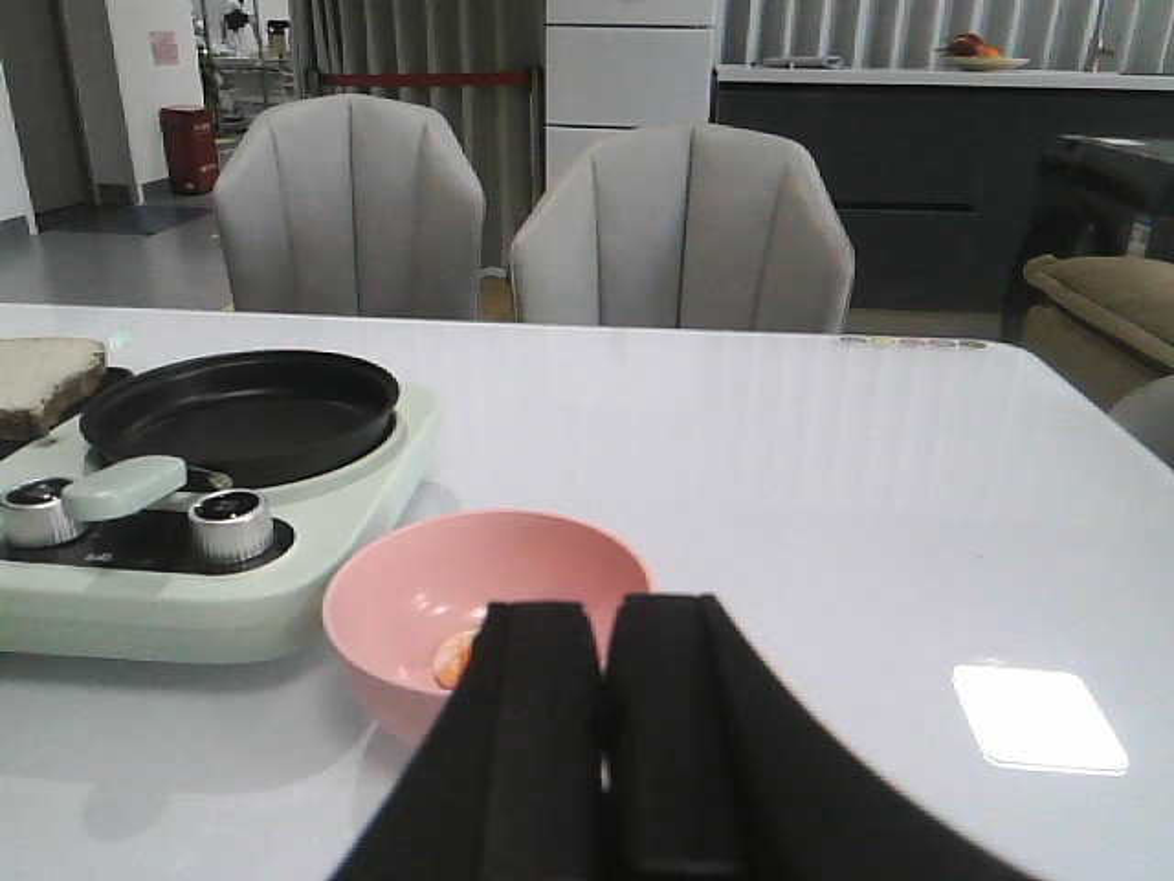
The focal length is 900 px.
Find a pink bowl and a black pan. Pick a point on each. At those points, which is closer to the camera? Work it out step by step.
Pink bowl: at (422, 586), depth ≈ 40.7 cm
Black pan: at (270, 417), depth ≈ 53.8 cm
Comparison: 40.7 < 53.8
Closer: pink bowl
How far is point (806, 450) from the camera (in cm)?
64.5
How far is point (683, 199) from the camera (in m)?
1.344
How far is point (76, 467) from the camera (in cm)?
46.7
